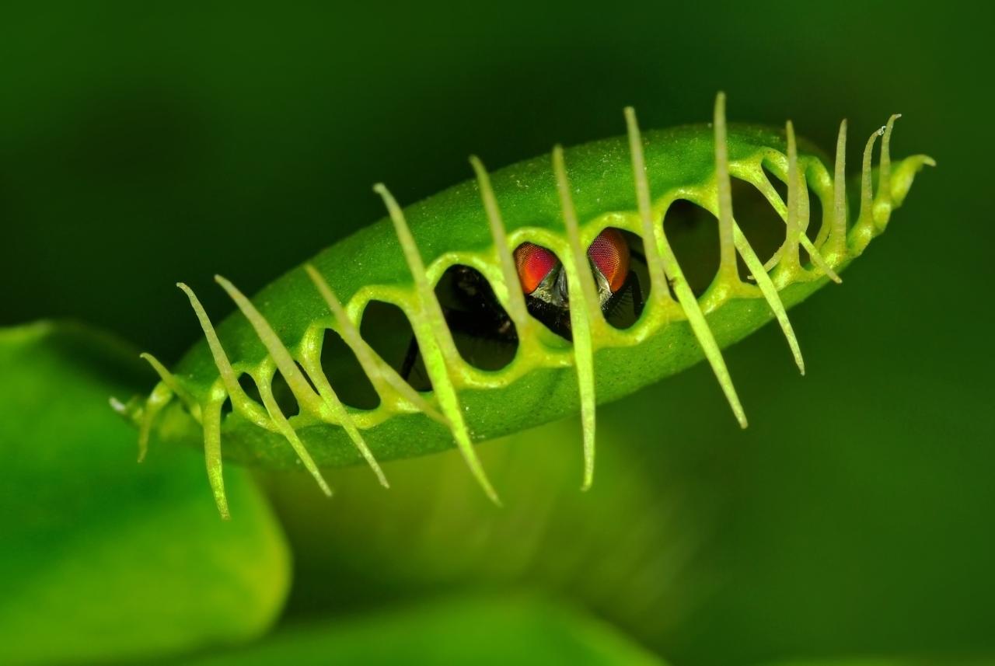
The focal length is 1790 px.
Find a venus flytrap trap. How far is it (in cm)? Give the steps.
Pixel: (512, 302)
Edge pixels: (142, 427), (930, 159)
Size in pixels = √((930 - 142)² + (427 - 159)²) = 832 px
Physical size ≈ 2.5 cm
Distance from the camera = focal length × physical size / size in pixels = 1790 × 2.5 / 832 = 5.4 cm
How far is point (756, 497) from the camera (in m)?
0.070
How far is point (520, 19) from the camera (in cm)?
6.8
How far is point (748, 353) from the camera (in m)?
0.069
